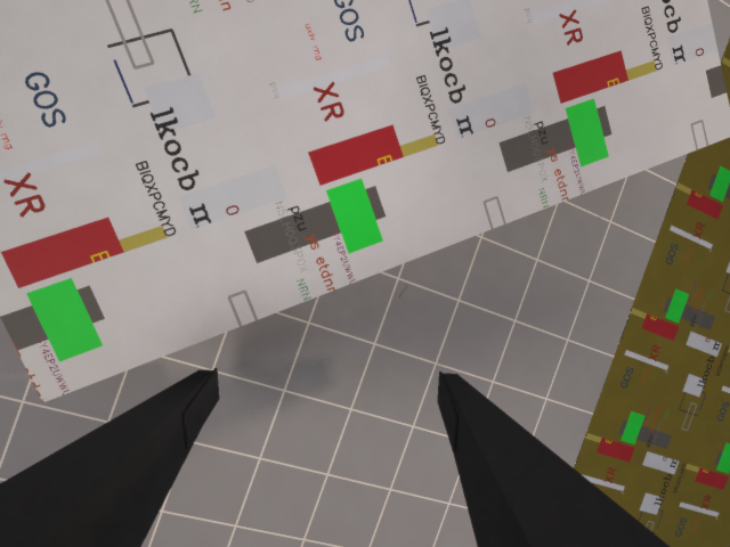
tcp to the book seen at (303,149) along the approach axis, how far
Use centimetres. 0.5 cm in the pointing direction.
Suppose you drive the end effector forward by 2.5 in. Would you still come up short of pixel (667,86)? no
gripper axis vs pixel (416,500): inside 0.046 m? no
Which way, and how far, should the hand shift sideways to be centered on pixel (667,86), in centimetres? Approximately 11.5 cm to the right.
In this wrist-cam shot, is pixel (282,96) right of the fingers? no
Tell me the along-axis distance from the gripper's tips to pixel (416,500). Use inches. 0.8 in along the approach axis.
